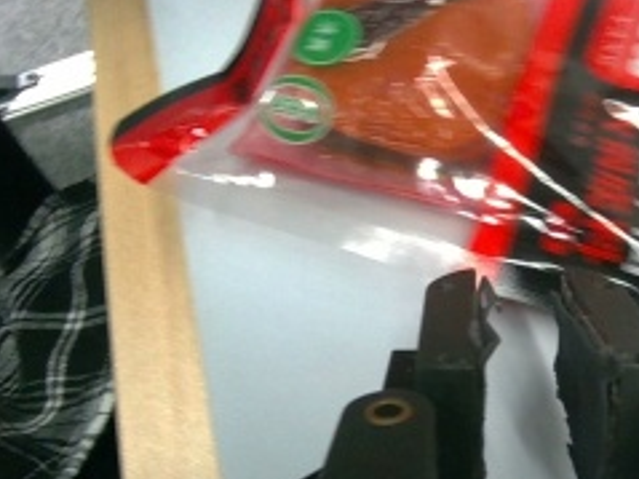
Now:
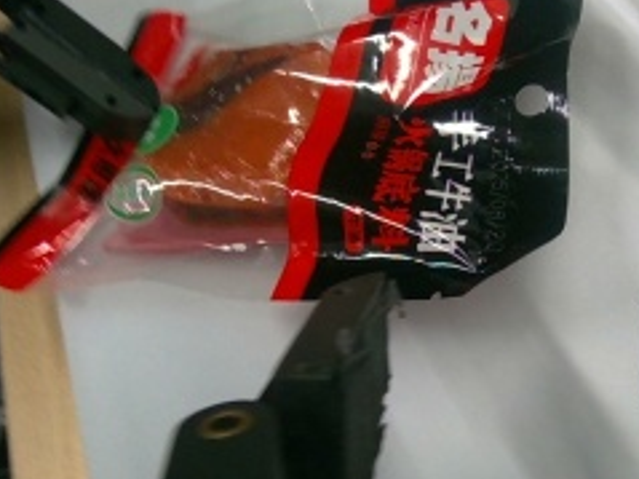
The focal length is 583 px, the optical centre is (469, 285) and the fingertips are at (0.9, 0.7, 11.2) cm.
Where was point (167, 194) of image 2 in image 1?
[338, 117]
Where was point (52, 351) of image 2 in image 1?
[161, 267]
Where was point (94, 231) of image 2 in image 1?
[237, 141]
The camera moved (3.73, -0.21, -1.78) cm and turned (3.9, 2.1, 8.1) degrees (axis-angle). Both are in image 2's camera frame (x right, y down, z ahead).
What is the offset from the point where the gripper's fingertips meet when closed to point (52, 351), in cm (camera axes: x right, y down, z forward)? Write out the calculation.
In image 1: (161, 267)
Lens distortion: small
Without the rotation = (161, 267) rotated by (-3.9, -2.1, -8.1) degrees = (136, 353)
Shift in x = 136 - 52 = 84 px
Pixels from centre = 136 - 469 = -333 px
Depth = (focal length * move right - pixels from centre * move ahead) / shift = (583 * 3.73 - (-333) * (-1.78)) / 84 = (2174.59 - 592.74) / 84 = 1581.85 / 84 = 18.8 cm
Right of the camera ~ -13.6 cm
Down from the camera ~ 2.2 cm
Offset = (right, down, depth) - fingertips = (-13.6, 2.2, 18.8) - (0.9, 0.7, 11.2) = (-14.5, 1.5, 7.6) cm
Between the fingers? no
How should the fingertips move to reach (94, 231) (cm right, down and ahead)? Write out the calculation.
In image 1: (237, 141)
Lens distortion: small
Without the rotation = (237, 141) rotated by (-3.9, -2.1, -8.1) degrees = (200, 216)
Shift in x = 200 - 94 = 106 px
Pixels from centre = 200 - 469 = -269 px
Depth = (focal length * move right - pixels from centre * move ahead) / shift = (583 * 3.73 - (-269) * (-1.78)) / 106 = (2174.59 - 478.82) / 106 = 1695.77 / 106 = 16.0 cm
Right of the camera = (x - centre x) * depth / focal length = (94 - 469) * 16.0 / 583 = -10.3 cm
Down from the camera = (y - centre y) * depth / focal length = (231 - 285) * 16.0 / 583 = -1.5 cm
Offset = (right, down, depth) - fingertips = (-10.3, -1.5, 16.0) - (0.9, 0.7, 11.2) = (-11.2, -2.2, 4.8) cm
Between the fingers? no
